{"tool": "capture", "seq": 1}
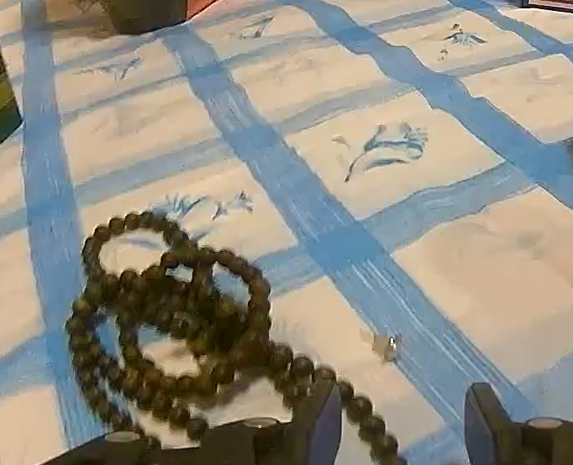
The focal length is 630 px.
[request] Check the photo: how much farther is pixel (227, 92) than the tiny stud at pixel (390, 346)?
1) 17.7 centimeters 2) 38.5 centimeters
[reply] 1
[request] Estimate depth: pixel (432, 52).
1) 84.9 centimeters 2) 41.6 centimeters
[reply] 2
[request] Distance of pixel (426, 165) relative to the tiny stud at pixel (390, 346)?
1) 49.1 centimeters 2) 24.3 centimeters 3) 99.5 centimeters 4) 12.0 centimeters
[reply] 4
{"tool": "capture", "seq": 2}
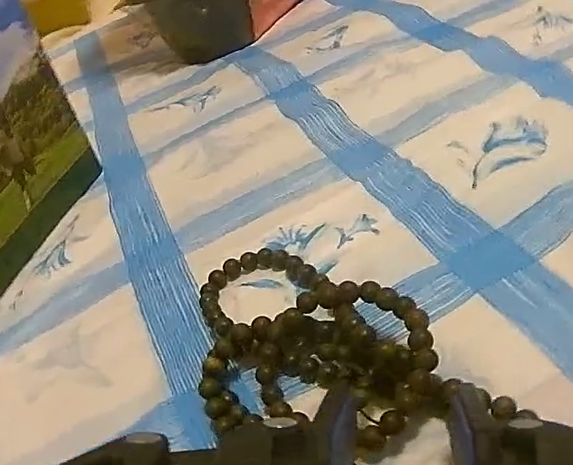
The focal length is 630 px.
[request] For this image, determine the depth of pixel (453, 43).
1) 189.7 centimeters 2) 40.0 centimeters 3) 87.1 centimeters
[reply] 2
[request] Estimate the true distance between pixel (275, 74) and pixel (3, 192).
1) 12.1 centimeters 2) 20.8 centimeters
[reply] 2
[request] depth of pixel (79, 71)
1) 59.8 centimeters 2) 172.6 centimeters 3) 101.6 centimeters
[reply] 1
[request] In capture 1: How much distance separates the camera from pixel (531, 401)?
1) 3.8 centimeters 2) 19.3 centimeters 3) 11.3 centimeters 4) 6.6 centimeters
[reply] 2
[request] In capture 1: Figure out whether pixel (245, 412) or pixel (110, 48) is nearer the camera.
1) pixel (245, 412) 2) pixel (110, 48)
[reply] 1
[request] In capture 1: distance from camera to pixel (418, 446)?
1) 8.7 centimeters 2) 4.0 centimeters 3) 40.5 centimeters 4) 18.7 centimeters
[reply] 4
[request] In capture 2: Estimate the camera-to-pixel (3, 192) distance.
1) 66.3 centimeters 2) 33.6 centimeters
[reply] 2
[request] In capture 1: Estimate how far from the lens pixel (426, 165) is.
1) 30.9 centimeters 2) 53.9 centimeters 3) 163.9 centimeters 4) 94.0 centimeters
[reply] 1
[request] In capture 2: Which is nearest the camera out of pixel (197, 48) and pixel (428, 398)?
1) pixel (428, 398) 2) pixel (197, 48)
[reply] 1
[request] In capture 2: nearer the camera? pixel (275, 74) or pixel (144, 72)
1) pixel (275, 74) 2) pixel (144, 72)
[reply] 1
